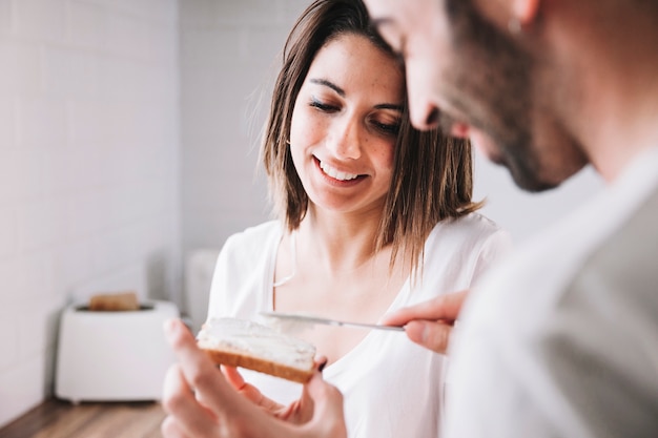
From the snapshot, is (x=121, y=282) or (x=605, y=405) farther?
(x=121, y=282)

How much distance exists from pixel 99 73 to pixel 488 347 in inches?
77.3

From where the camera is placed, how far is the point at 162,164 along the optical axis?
8.78 feet

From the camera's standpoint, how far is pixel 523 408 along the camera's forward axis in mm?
450

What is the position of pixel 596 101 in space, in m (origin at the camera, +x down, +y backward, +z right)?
(-0.08, -0.54, 0.18)

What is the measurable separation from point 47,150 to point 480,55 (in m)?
1.59

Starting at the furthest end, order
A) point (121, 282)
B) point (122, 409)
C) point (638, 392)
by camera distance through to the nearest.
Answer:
point (121, 282)
point (122, 409)
point (638, 392)

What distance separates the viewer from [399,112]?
1281 millimetres

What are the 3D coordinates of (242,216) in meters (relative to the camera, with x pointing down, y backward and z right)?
(-0.01, -2.75, -0.29)

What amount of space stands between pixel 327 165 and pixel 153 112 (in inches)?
56.6

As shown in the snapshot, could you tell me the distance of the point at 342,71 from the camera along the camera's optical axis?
1295 millimetres

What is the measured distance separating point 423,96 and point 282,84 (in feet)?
2.55

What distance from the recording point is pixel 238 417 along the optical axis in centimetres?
70

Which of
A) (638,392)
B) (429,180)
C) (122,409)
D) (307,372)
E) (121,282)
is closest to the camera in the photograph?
(638,392)

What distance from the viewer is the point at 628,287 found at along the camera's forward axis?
0.44 metres

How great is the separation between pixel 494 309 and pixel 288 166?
42.5 inches

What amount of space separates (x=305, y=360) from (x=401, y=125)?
465mm

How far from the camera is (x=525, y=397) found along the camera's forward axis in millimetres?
448

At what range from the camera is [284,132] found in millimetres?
1463

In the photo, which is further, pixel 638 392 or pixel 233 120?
pixel 233 120

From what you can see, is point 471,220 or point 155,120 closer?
point 471,220

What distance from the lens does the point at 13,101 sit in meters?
1.82

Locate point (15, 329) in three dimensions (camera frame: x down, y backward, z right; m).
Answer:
(0.25, -1.85, -0.70)
